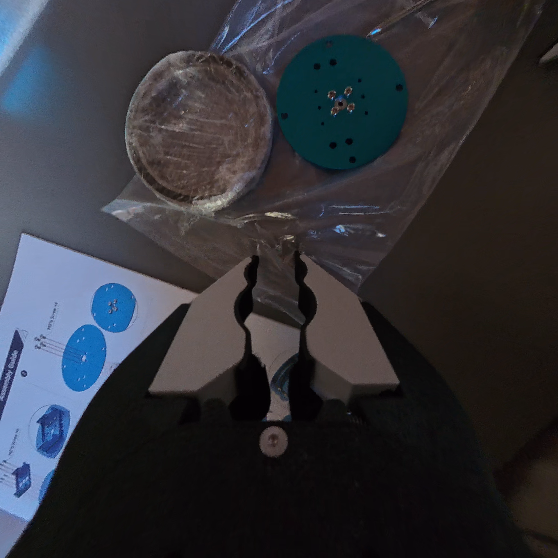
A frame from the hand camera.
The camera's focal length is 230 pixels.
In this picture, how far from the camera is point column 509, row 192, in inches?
5.6 inches

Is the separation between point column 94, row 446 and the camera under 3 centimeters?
Nope

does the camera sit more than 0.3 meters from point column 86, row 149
Nope

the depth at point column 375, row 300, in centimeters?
15.2 centimeters

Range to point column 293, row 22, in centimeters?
14.9 centimeters

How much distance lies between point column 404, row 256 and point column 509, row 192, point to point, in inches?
2.8 inches

